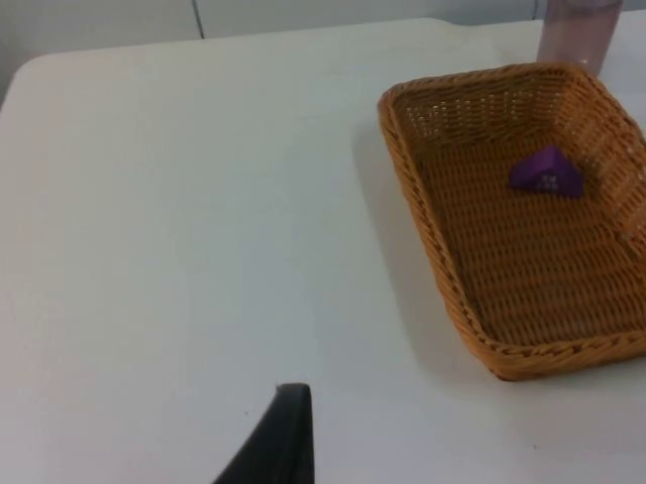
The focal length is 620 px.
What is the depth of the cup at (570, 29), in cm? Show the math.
Actual size ≈ 6.4 cm
Endpoints: (544, 24), (610, 38)
Size in the image = √((610 - 544)² + (38 - 24)²) = 67 px
Depth = focal length · actual size / size in the image = 620 · 6.4 / 67 = 59.2 cm
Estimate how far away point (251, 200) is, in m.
0.576
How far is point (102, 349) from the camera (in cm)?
47.6
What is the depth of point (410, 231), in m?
0.539
